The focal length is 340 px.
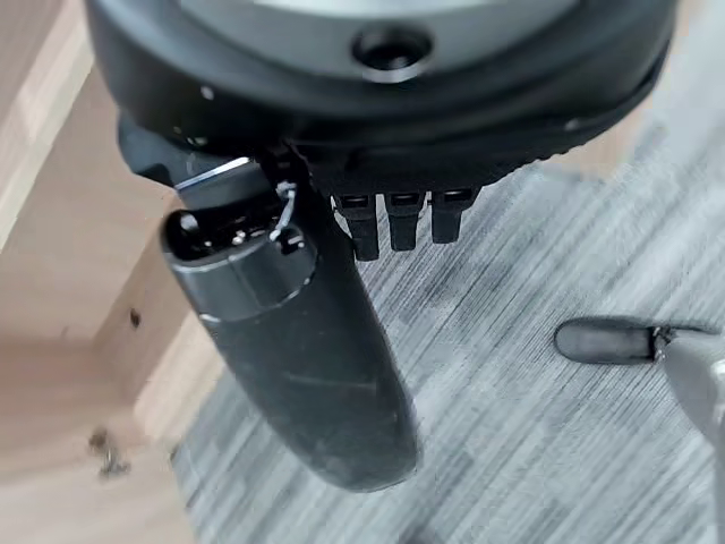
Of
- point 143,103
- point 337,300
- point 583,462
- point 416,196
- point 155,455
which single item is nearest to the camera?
point 143,103

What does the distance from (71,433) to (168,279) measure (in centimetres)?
32.5

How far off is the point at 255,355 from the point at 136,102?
0.047 meters

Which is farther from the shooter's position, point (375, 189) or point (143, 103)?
point (375, 189)

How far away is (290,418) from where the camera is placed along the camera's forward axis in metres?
0.080

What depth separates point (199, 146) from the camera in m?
0.059

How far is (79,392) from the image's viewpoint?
0.662 meters

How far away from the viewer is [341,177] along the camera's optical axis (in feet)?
0.228

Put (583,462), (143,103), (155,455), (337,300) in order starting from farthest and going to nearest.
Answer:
1. (155,455)
2. (583,462)
3. (337,300)
4. (143,103)

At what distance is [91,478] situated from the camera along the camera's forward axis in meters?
0.583

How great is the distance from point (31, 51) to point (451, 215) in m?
0.537

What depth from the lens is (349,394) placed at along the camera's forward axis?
0.080 metres

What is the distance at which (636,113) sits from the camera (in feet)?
1.696

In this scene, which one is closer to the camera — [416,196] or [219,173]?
[219,173]

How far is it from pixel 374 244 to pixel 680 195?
58.1 centimetres

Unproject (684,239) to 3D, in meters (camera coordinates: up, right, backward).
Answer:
(0.061, 0.457, -0.485)

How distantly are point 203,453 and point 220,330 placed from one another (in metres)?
0.870

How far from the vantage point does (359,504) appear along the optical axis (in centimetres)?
62.6

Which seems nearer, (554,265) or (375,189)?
(375,189)

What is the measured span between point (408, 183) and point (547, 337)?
55.4 centimetres

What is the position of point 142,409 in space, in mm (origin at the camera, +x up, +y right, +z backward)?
(-275, -475, -751)

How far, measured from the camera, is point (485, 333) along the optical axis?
57.1 cm

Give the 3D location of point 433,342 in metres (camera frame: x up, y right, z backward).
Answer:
(-0.105, 0.127, -0.601)
